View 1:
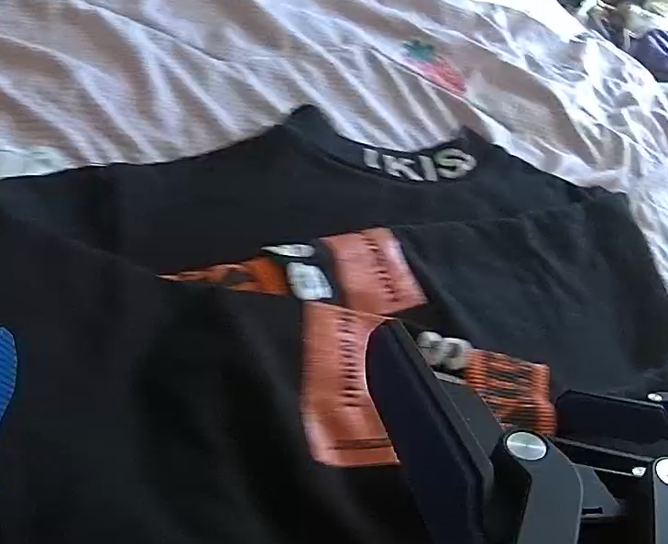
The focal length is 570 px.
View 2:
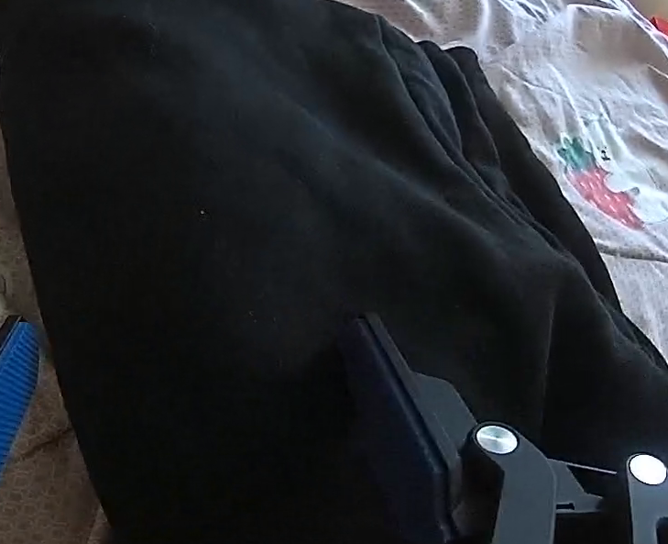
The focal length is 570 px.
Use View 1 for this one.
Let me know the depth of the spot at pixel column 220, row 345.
19.7 cm

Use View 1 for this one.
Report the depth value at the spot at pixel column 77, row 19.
31.2 cm

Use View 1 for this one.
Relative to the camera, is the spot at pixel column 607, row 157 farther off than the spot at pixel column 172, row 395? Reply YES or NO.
YES

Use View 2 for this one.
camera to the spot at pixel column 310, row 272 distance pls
12.8 cm

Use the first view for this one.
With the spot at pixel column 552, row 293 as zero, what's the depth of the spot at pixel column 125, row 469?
-15.7 cm

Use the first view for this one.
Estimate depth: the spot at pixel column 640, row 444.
22.6 cm

